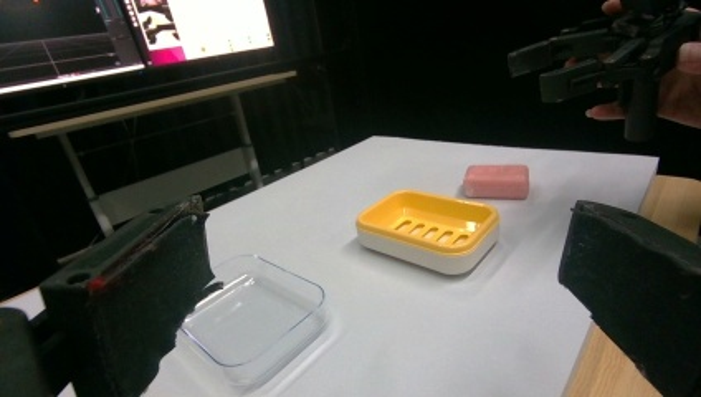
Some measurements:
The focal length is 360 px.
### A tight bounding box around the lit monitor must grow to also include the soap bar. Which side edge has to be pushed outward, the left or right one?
Right.

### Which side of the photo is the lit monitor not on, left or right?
Right.

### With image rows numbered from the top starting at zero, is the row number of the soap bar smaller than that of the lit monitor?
No.

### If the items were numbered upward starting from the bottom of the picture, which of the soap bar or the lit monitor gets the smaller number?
The soap bar.

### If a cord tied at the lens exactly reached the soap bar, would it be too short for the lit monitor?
Yes.

